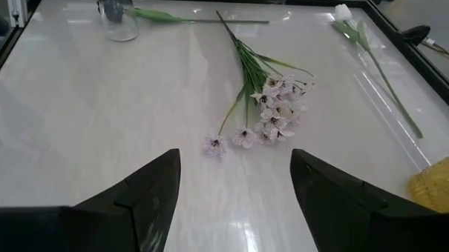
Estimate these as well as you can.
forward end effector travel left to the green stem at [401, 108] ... 10.9 in
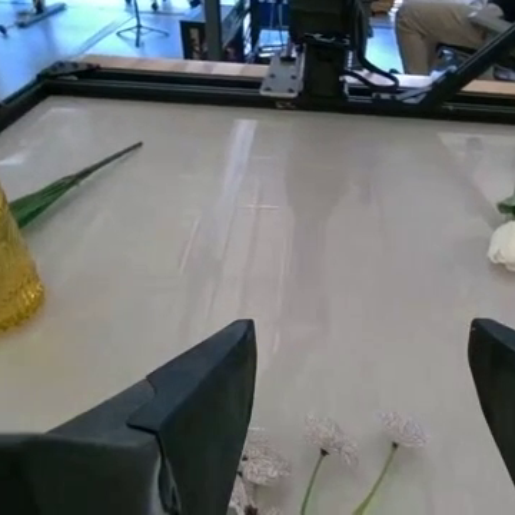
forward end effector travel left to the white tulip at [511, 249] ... 10.5 in
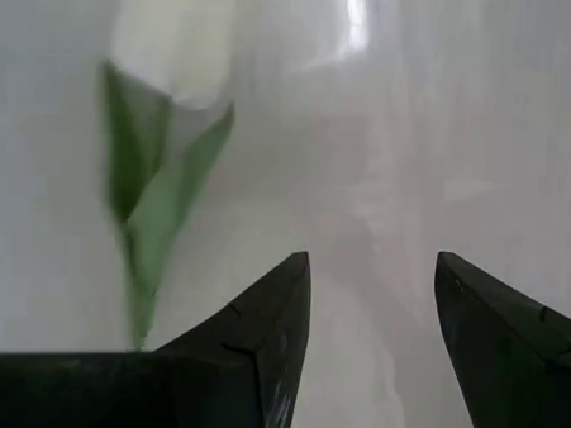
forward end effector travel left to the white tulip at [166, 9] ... 2.4 in
